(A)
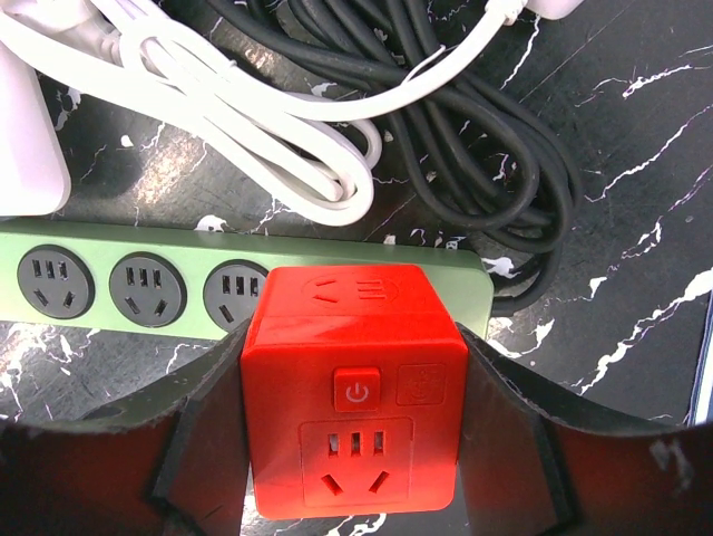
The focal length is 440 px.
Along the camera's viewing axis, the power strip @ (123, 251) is 8 inches out.
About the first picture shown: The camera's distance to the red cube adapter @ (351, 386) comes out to 4 inches.
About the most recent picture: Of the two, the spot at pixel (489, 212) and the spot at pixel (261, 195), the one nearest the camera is the spot at pixel (489, 212).
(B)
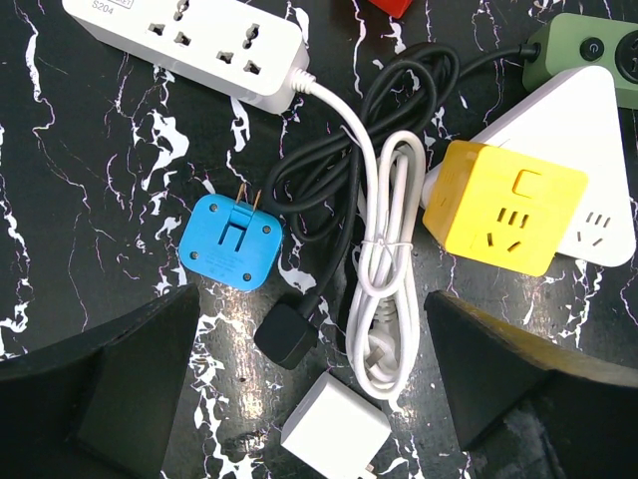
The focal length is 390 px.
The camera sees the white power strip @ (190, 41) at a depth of 10 inches.
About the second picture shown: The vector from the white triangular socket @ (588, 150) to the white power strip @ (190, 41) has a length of 10 inches.
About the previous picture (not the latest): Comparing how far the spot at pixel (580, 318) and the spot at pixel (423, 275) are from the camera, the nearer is the spot at pixel (423, 275).
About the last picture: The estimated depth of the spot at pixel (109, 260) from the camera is 11 inches.
